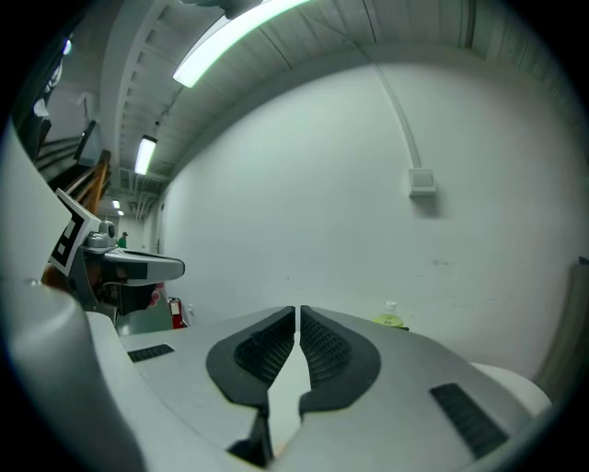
1. So how far away from us is point x=226, y=245 in this picture, in centimetres?
88.0
2. Compared to point x=373, y=330, how much farther from the lens is point x=175, y=177, in centimetres?
182.4
3. Need depth of point x=394, y=261 from the camera. Report lengths in centimetres.
43.2
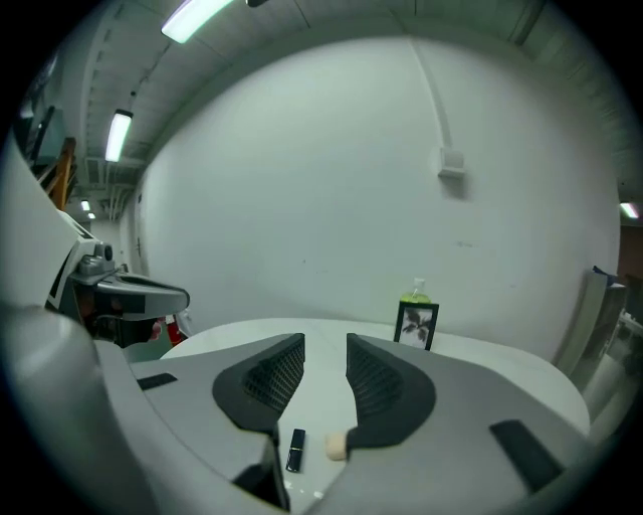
4. So how far away from us is point x=390, y=148 in this picture, in centimetres?
45.8
5. Compared to point x=422, y=148, how much farther from the lens is point x=186, y=260, in centimetres?
52.2
6. Need depth of point x=310, y=297 from the camera. Report lengths in centimetres.
63.2
